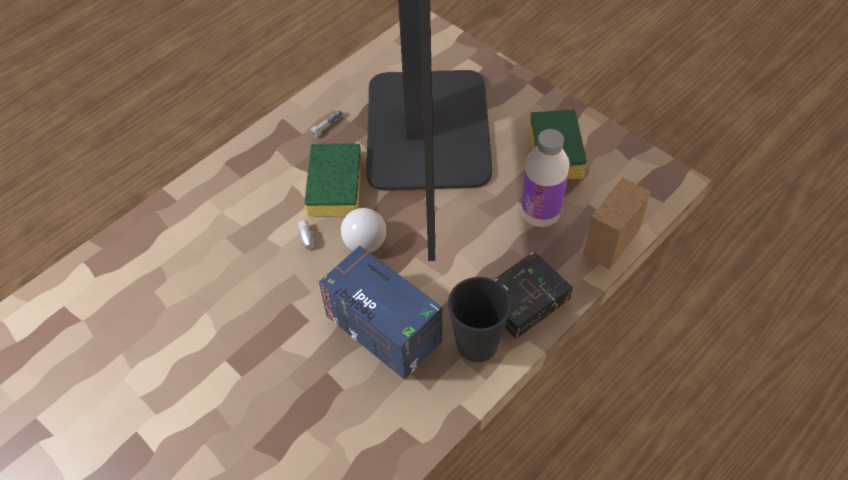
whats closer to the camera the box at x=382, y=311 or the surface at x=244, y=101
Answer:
Should be the box at x=382, y=311.
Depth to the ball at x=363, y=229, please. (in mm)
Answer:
It's 1044 mm away.
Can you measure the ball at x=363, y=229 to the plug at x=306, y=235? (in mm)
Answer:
Somewhere around 84 mm.
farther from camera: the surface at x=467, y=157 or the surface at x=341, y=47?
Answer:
The surface at x=341, y=47 is further away.
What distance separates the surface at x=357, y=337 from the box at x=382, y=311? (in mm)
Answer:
About 75 mm apart.
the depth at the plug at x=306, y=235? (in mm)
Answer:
Roughly 1082 mm.
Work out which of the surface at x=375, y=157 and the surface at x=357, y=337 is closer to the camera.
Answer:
It looks like the surface at x=357, y=337 is nearer.
